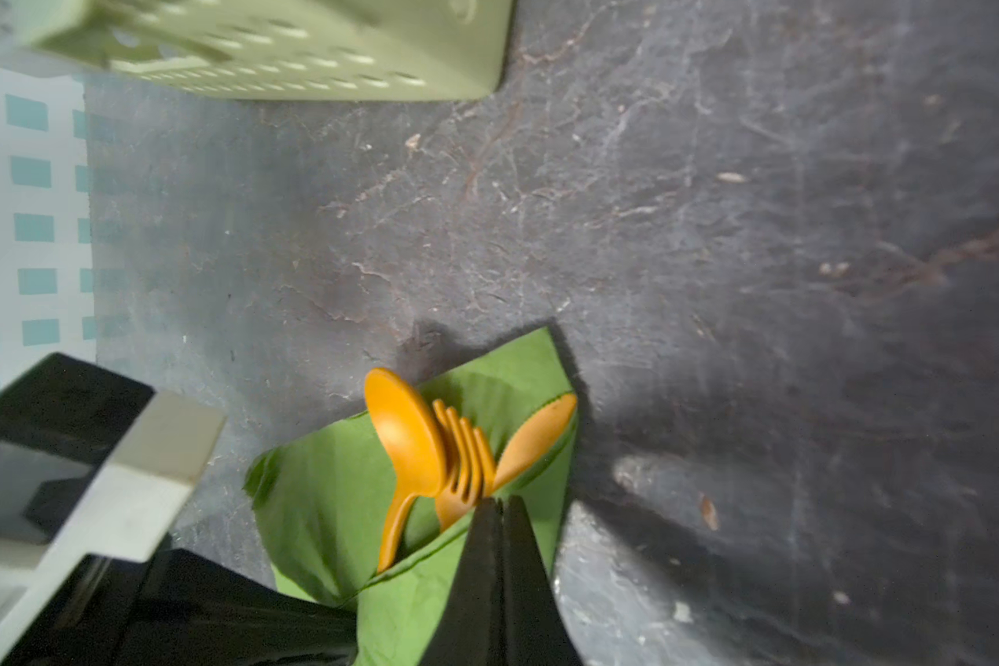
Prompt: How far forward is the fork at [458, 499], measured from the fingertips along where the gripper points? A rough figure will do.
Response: About 2cm.

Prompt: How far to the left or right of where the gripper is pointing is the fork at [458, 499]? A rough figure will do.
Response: Left 1cm.

